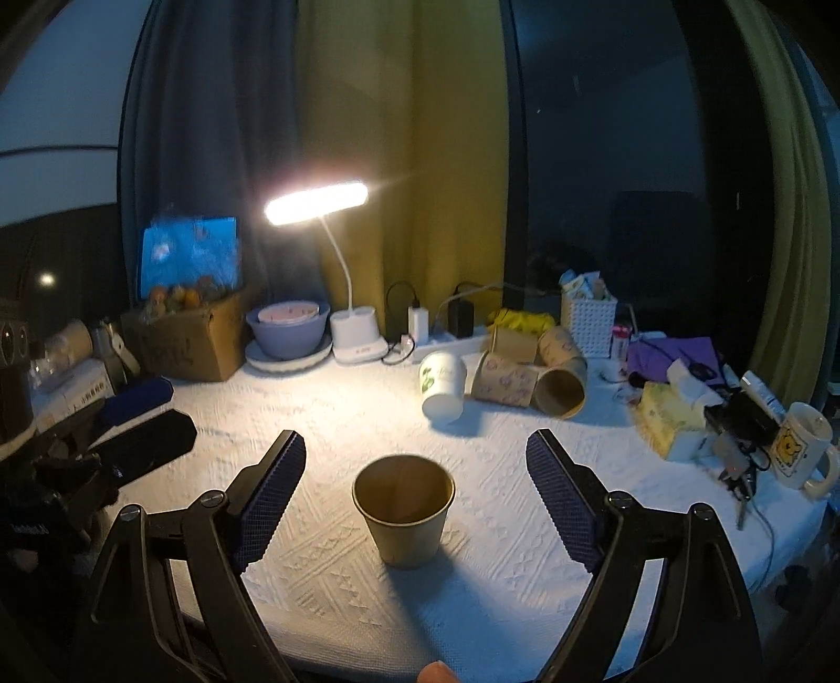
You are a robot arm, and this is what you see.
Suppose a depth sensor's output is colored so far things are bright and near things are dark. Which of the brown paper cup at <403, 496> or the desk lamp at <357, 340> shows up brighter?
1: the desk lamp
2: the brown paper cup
1
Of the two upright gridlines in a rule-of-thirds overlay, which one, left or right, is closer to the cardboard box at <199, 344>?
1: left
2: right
1
